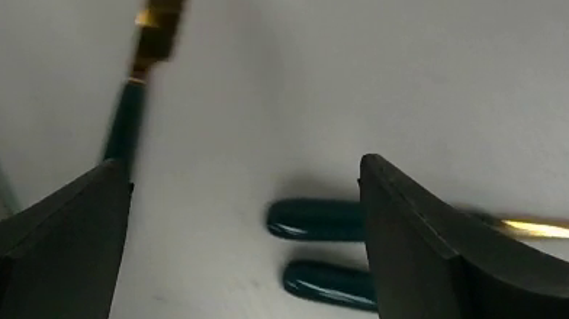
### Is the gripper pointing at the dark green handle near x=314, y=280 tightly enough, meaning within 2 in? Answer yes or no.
no

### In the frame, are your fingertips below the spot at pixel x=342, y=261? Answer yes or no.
No.

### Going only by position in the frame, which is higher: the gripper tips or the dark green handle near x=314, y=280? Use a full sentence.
The gripper tips are higher in the frame.

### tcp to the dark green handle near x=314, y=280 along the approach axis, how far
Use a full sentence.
Depth-wise, along the approach, the dark green handle near x=314, y=280 lies in front of the fingers by 5 mm.

